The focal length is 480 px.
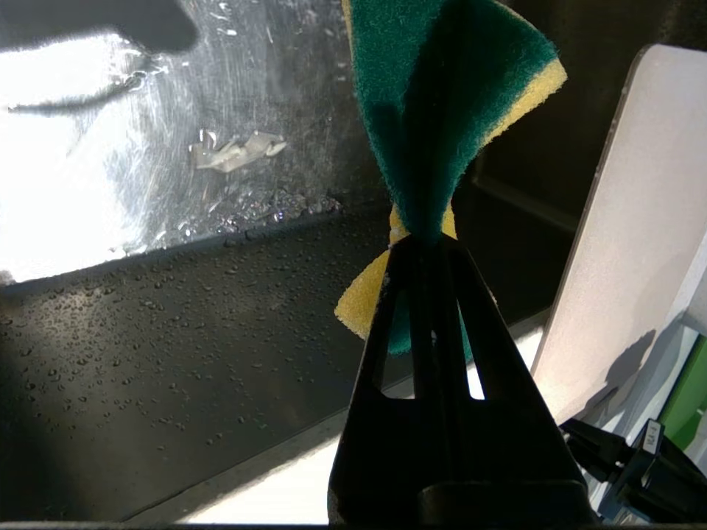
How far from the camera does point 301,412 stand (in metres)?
0.264

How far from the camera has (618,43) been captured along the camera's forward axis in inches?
15.58

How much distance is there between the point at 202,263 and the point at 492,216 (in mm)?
283

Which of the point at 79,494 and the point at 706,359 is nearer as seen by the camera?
the point at 79,494

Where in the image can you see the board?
(665,205)

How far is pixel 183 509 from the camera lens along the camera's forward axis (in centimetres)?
21.7

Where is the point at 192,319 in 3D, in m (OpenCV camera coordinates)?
(-0.105, 0.036, 0.322)

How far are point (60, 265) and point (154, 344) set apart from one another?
0.098 meters

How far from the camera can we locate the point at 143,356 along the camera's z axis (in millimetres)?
292

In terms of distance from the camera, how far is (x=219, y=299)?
1.122 feet

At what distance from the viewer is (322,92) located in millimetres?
395

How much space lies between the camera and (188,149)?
13.99 inches

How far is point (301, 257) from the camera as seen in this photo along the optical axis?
0.394 meters

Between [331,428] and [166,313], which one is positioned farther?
[166,313]

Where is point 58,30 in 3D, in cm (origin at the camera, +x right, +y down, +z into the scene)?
(-17.0, -13.6, 29.0)

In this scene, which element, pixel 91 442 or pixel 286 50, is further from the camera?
pixel 286 50

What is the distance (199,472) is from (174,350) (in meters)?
0.089

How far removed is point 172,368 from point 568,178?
0.393 meters
